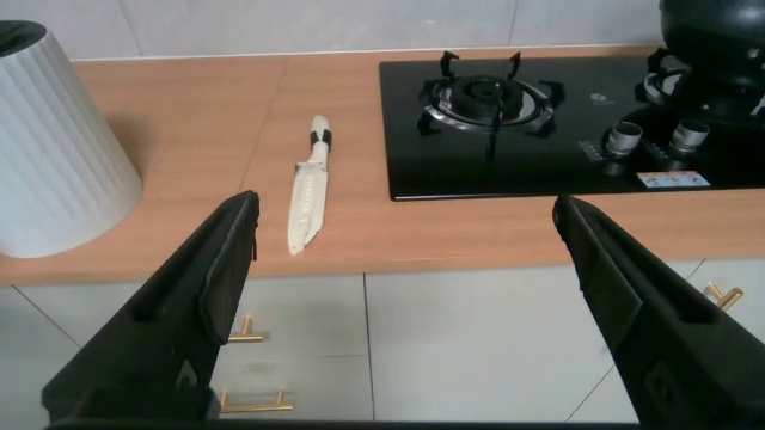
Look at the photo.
I'd like the distance from the camera to the holder. Give it in mm. Answer in a sentence.
The depth is 362 mm.
Ignore everything else; how wide is the knife, in mm? Tell me briefly.
Close to 42 mm.
What distance is there between the holder and the knife, in mm? Tell me briefly.
Just about 247 mm.
